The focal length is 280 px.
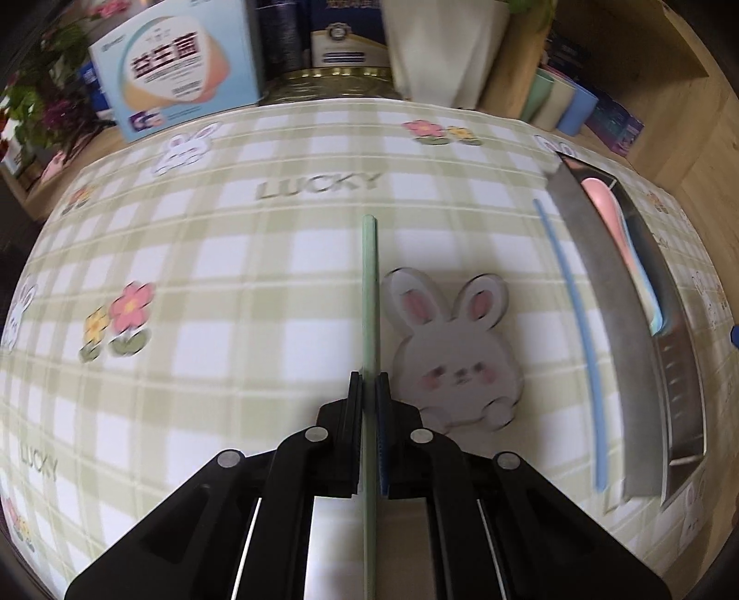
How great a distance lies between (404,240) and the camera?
0.173 m

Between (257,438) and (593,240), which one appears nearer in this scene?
(257,438)

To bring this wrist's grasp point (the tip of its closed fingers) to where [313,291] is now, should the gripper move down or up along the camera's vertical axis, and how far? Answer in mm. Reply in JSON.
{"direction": "up", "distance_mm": 43}

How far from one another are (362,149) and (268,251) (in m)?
0.129

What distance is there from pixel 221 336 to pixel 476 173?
0.756 feet

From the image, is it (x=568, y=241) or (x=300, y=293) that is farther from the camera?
(x=568, y=241)

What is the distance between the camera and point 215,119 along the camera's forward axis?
25.8 cm

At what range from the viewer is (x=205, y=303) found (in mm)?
148

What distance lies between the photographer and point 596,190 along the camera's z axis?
181 millimetres

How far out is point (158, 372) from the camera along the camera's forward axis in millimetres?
126

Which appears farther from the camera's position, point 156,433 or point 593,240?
point 593,240

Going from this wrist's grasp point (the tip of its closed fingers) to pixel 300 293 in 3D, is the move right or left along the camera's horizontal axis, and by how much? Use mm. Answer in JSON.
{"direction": "left", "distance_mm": 36}

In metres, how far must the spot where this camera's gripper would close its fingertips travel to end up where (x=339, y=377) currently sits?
0.014

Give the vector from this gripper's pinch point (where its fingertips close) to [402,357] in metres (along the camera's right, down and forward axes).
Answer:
(0.018, -0.010, 0.009)

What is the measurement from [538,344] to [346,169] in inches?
7.30

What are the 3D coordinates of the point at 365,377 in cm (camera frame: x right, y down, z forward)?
(-0.1, 3.3, 13.2)

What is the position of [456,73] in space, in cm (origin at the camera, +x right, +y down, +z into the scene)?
(11.2, -29.2, 25.3)

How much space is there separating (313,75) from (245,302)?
0.485 metres

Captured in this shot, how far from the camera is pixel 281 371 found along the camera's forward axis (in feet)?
0.436

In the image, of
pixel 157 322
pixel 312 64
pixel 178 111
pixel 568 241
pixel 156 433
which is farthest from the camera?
pixel 312 64

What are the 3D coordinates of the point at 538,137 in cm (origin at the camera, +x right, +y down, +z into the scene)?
(22.5, -22.4, 27.5)

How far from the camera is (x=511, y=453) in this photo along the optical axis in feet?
0.218

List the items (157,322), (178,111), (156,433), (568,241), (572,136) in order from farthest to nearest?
1. (572,136)
2. (178,111)
3. (568,241)
4. (157,322)
5. (156,433)

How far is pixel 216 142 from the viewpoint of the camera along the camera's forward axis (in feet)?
0.754

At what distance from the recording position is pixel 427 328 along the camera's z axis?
0.147 m

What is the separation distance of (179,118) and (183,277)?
0.378m

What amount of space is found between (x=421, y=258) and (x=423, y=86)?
11.50 inches
